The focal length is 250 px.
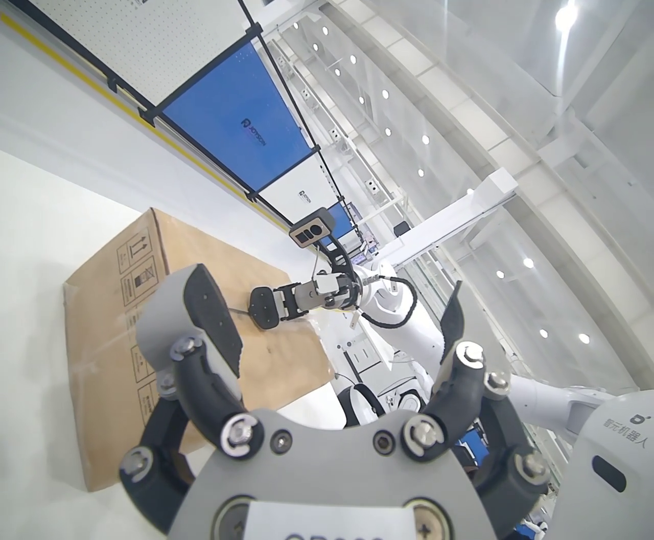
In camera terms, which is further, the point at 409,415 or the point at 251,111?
the point at 251,111

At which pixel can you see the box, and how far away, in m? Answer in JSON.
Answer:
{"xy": [117, 286], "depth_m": 0.245}

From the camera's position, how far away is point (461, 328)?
0.089m

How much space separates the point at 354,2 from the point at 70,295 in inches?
501.72

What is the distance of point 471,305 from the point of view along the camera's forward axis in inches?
3.74

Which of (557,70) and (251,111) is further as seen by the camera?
(557,70)

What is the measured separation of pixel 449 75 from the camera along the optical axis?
7523 millimetres

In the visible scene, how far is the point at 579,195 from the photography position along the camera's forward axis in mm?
6310

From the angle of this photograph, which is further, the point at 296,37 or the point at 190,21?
the point at 296,37

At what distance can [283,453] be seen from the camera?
0.057 metres

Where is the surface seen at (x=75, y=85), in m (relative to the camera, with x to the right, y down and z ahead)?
(-1.566, -1.114, 1.314)

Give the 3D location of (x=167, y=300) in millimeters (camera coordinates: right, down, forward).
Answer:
(-55, 10, 79)

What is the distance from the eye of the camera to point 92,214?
36.9 cm

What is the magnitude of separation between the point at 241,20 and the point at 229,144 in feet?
3.539

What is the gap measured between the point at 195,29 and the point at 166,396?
98.08 inches

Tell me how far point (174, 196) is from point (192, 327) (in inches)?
81.83

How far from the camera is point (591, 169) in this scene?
6.311 meters

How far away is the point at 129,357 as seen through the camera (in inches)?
8.52
